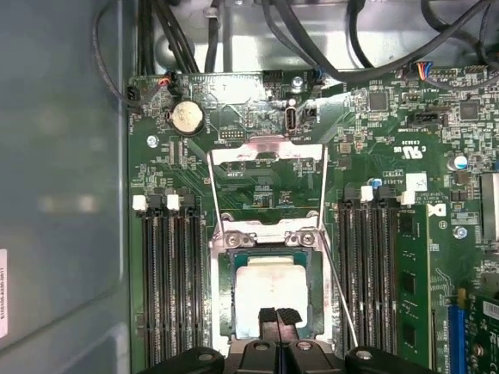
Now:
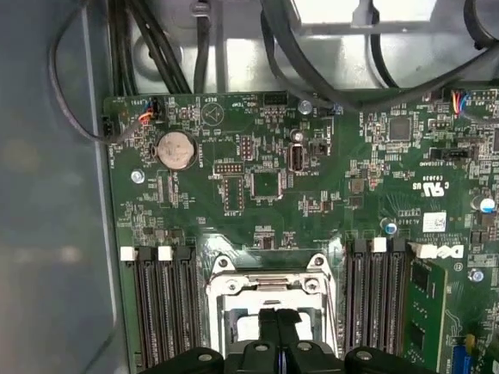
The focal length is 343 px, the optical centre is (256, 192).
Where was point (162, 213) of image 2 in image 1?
[172, 174]
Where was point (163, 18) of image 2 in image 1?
[181, 22]
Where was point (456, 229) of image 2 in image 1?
[437, 189]
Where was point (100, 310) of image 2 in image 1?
[109, 256]
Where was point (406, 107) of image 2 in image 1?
[382, 83]
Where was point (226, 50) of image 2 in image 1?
[232, 44]
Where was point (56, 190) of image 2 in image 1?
[86, 126]
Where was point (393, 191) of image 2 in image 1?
[377, 154]
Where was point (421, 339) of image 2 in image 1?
[412, 283]
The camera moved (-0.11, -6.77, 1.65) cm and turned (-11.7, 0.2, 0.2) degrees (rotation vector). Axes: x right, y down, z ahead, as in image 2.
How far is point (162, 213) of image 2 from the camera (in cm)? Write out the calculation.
Same point in image 1: (172, 174)
Lens distortion: small
Without the rotation = (172, 174) rotated by (11.7, -0.2, -0.2) degrees = (168, 102)
Disparity in y = 102 − 213 = -111 px
Pixels from centre = 102 − 192 = -90 px
Depth = (focal length × move down − pixels from centre × move ahead) ÷ disparity = (343 × (-6.77) − (-90) × 1.65) ÷ (-111) = (-2322.11 − (-148.5)) ÷ (-111) = -2173.61 ÷ (-111) = 19.6 cm
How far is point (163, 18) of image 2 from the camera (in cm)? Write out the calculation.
Same point in image 1: (181, 22)
Lens distortion: small
Without the rotation = (181, 22) rotated by (11.7, -0.2, -0.2) degrees = (168, -76)
Disparity in y = -76 − 18 = -94 px
Pixels from centre = -76 − 192 = -268 px
Depth = (focal length × move down − pixels from centre × move ahead) ÷ disparity = (343 × (-6.77) − (-268) × 1.65) ÷ (-94) = (-2322.11 − (-442.2)) ÷ (-94) = -1879.91 ÷ (-94) = 20.0 cm
